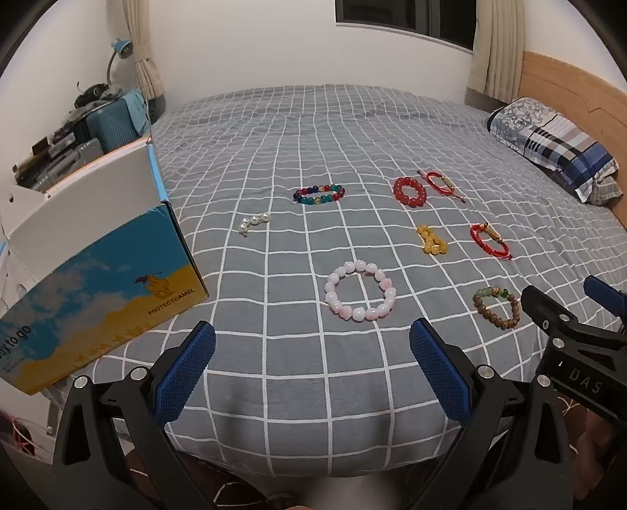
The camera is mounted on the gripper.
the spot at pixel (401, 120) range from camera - 30.8in
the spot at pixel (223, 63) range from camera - 33.9in
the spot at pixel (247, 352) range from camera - 7.2in
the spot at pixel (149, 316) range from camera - 7.5in
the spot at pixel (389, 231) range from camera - 11.6in
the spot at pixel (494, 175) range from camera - 17.5in
